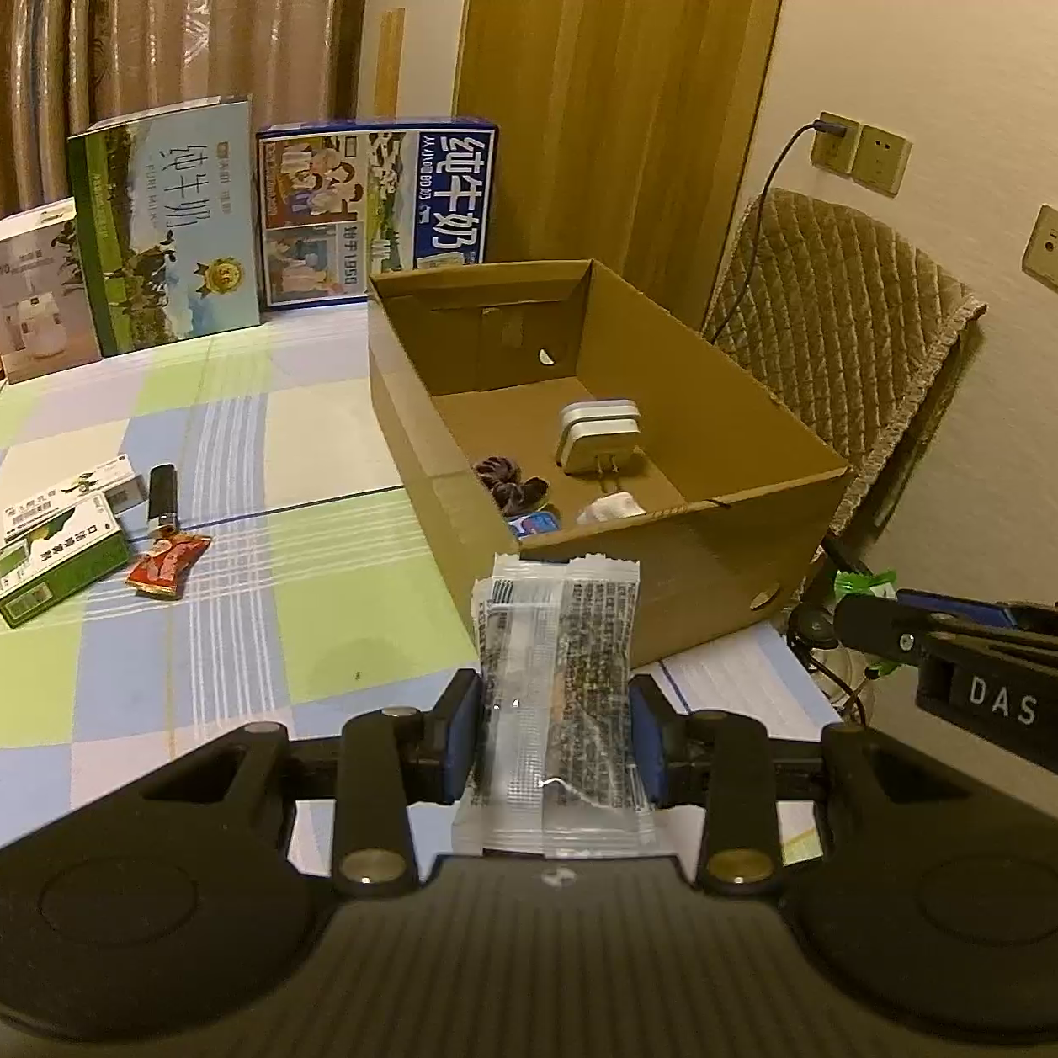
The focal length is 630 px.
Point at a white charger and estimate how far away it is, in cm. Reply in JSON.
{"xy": [598, 433], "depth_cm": 47.5}
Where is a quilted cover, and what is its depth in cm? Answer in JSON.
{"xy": [833, 353], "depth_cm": 77.6}
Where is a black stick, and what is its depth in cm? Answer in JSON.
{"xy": [162, 498], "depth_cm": 42.3}
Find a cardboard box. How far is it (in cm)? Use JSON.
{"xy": [692, 549], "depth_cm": 31.7}
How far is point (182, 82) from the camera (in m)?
0.959
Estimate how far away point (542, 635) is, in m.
0.155
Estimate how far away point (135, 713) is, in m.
0.302
